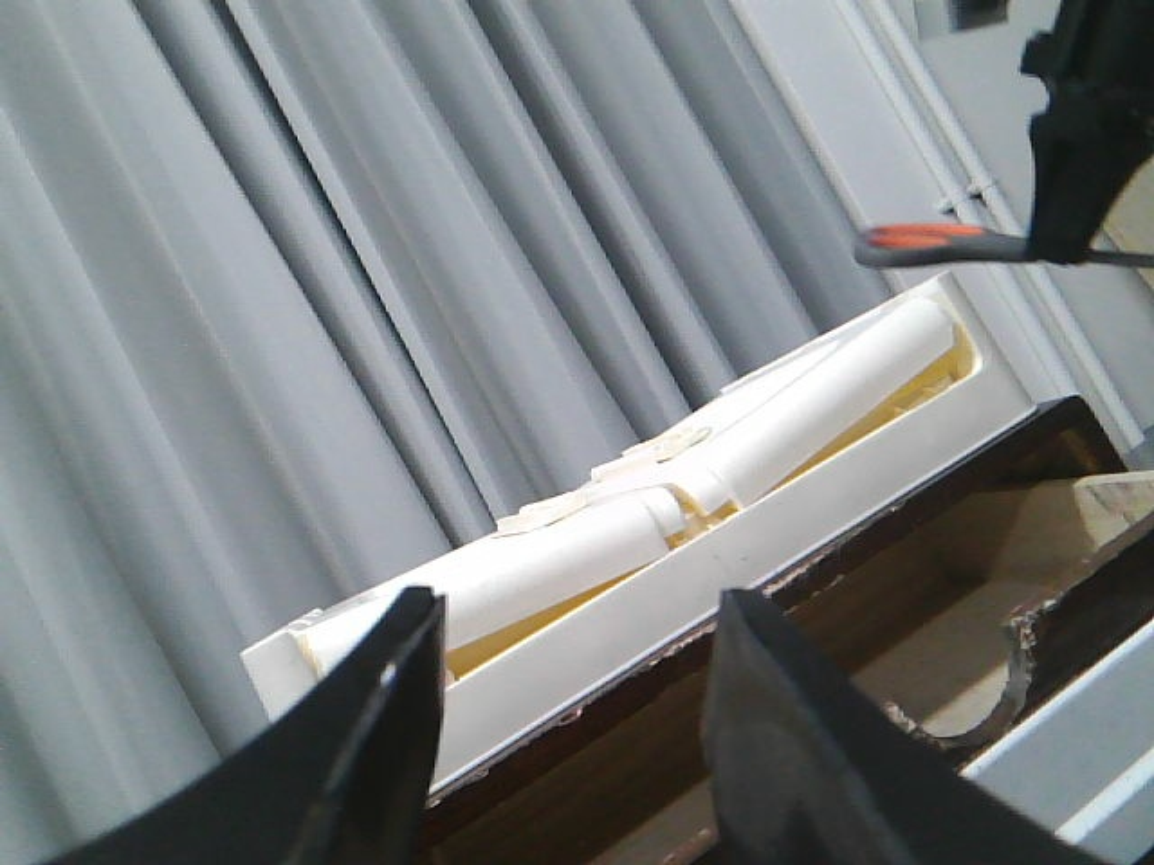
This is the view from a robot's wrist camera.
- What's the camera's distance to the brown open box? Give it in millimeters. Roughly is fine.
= 427
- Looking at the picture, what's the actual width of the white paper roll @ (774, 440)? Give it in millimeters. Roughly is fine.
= 30
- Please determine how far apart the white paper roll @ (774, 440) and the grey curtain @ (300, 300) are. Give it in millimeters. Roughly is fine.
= 612
